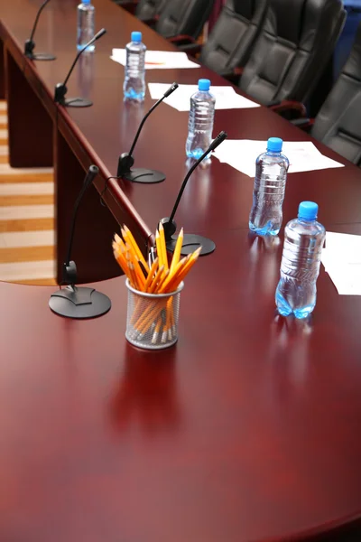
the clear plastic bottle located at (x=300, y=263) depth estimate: 2.21 m
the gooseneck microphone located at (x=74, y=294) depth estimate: 2.18 m
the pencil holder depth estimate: 2.02 m
